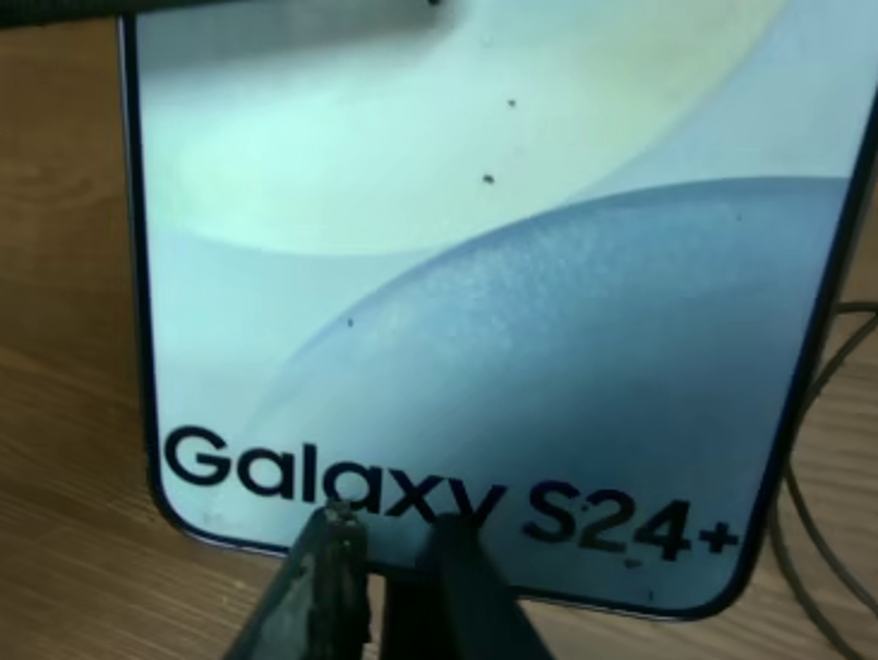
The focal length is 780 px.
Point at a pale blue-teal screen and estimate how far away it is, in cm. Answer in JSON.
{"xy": [485, 198], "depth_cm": 7.6}
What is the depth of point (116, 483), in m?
0.438
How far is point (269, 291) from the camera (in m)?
0.083
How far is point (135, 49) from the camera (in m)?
0.075
